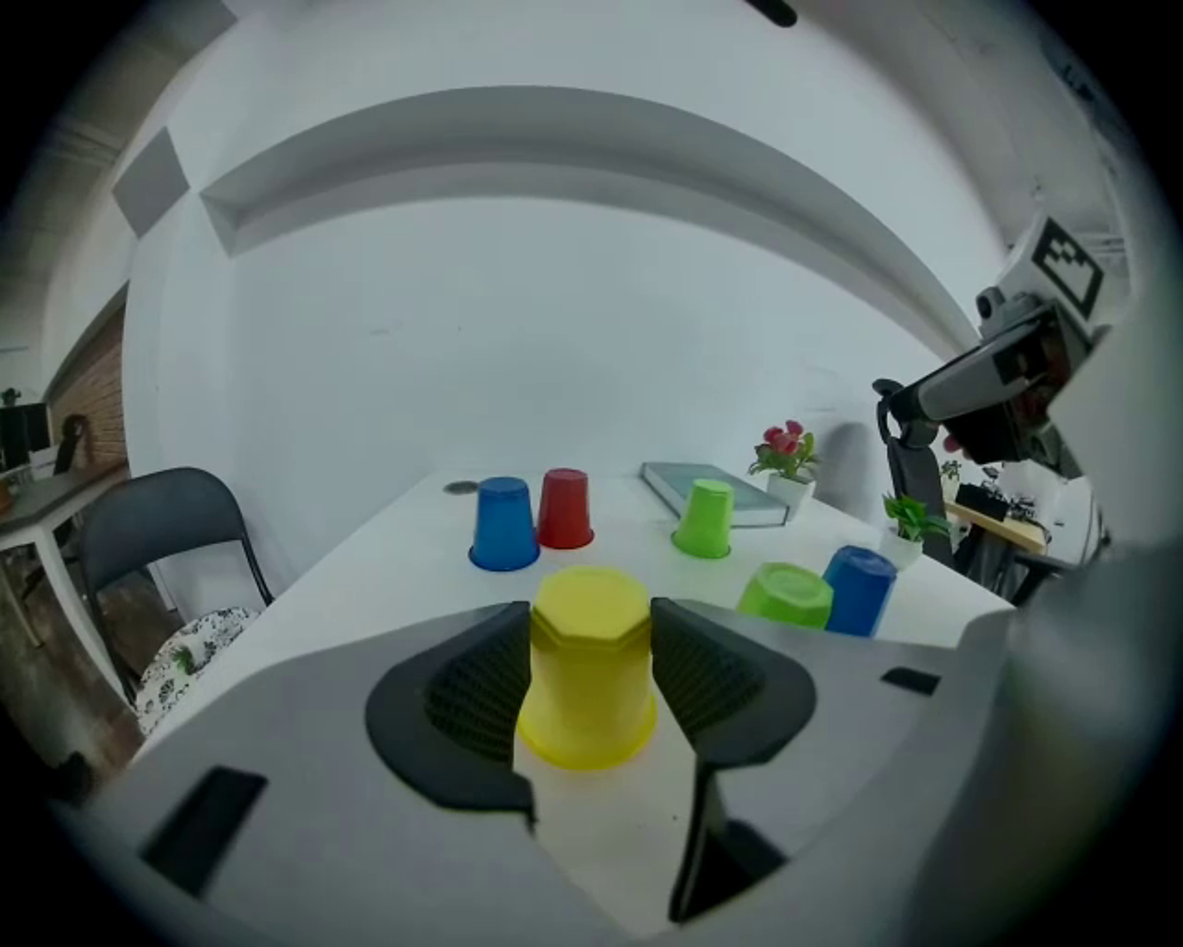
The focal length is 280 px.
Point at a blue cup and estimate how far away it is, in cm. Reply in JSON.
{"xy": [503, 541], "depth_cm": 24.9}
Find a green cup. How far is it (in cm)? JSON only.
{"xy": [705, 531], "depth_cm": 29.1}
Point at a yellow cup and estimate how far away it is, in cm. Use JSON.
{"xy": [585, 651], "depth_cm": 10.2}
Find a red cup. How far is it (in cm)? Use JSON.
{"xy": [564, 520], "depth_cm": 29.5}
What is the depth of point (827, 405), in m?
0.63
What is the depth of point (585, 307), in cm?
49.6
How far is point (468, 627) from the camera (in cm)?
8.1
